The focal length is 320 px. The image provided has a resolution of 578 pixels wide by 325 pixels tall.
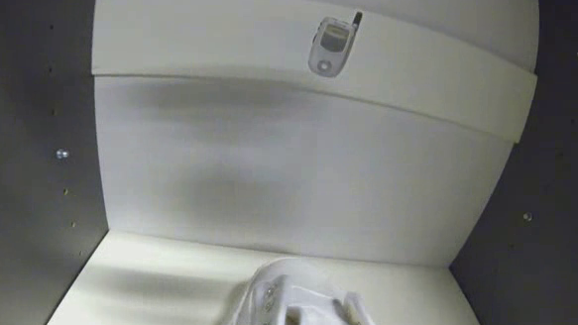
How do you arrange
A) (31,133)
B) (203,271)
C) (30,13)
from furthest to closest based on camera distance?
1. (203,271)
2. (31,133)
3. (30,13)

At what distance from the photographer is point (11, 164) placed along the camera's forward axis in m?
0.122

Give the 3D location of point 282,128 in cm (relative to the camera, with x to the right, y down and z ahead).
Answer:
(-0.4, -2.6, 21.5)

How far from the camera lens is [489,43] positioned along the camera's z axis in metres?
0.192

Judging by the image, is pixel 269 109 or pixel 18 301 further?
pixel 269 109

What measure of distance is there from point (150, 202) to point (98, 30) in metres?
0.156

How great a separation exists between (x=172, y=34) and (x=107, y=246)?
19.4 centimetres

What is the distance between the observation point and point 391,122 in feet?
0.711

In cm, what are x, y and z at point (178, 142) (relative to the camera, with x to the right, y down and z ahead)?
(-7.5, -1.8, 21.5)

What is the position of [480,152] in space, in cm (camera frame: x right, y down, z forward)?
(15.3, -1.6, 22.9)

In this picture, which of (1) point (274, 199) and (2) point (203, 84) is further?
(1) point (274, 199)

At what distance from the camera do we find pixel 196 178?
0.228 m

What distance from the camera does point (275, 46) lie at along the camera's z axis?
191 mm

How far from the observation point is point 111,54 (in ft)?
0.600

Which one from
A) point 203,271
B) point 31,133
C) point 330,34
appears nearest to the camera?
point 31,133

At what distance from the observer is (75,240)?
19.4 cm

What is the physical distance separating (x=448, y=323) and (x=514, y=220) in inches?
4.29

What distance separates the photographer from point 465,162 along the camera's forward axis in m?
0.232

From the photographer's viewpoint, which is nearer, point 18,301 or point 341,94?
point 18,301

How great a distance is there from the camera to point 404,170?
0.767 feet

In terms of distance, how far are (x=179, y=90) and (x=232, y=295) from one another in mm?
165

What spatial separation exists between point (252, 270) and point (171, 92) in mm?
161

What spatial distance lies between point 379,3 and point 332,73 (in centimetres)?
6.6
